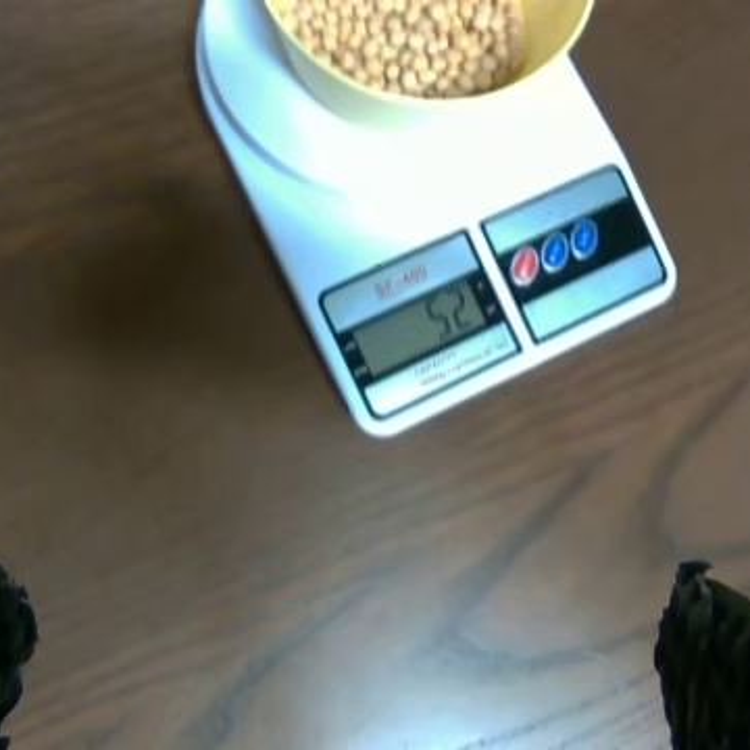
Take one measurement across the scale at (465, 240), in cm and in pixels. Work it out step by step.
Real span ≈ 15.2 cm
Opposite edges: (266, 233), (585, 83)
Apparent span = √((585 - 266)² + (233 - 83)²) = 353 px
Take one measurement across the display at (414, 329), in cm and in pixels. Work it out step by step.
Real span ≈ 5.1 cm
Opposite edges: (363, 353), (476, 301)
Apparent span = √((476 - 363)² + (353 - 301)²) = 124 px
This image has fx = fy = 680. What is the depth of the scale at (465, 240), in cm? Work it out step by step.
Depth = focal length × real span / apparent span = 680 × 15.2 / 353 = 29.3 cm
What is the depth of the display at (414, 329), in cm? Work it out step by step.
Depth = focal length × real span / apparent span = 680 × 5.1 / 124 = 28.0 cm
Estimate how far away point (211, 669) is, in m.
0.26
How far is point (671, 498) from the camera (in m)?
0.29
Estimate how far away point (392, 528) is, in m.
0.27
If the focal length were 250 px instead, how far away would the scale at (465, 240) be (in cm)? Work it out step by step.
Depth = focal length × real span / apparent span = 250 × 15.2 / 353 = 10.8 cm
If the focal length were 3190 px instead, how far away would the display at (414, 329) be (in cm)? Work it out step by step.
Depth = focal length × real span / apparent span = 3190 × 5.1 / 124 = 131.2 cm
